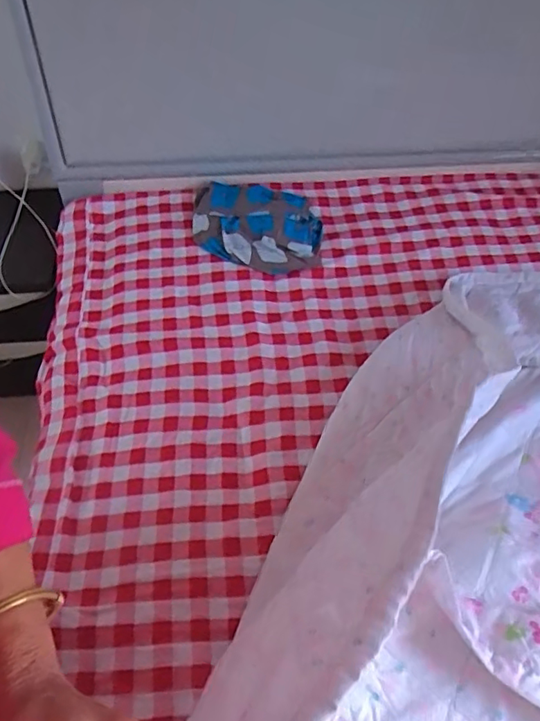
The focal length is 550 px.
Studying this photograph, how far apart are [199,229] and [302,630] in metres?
0.843

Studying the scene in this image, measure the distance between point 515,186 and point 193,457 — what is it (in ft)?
2.963

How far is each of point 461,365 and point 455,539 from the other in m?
0.272

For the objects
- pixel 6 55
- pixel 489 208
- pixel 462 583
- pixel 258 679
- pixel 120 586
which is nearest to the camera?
pixel 258 679

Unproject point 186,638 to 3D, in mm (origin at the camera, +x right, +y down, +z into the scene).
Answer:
(-107, 353, 689)

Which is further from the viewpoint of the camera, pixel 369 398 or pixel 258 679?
pixel 369 398

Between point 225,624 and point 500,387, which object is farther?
point 500,387

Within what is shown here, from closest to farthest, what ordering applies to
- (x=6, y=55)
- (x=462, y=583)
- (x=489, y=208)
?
1. (x=462, y=583)
2. (x=6, y=55)
3. (x=489, y=208)

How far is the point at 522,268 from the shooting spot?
1068mm

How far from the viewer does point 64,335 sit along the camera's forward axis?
98.8 cm

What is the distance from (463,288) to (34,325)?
0.869 m

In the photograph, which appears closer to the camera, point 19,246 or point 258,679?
point 258,679

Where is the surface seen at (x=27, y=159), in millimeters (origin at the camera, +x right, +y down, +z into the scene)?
(-521, -431, 1160)

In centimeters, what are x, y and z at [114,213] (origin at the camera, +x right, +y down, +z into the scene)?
(-32.9, -30.9, 114.9)

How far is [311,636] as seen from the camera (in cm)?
44.3

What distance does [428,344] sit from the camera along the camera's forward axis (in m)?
0.893

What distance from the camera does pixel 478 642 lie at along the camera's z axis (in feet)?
1.933

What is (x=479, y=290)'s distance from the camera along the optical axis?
3.314ft

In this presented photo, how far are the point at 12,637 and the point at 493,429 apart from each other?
731 mm

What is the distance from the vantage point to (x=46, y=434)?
35.33 inches

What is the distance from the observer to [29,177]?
120.0 cm

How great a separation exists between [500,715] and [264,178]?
102.1 centimetres

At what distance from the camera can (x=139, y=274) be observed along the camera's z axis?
1052 millimetres
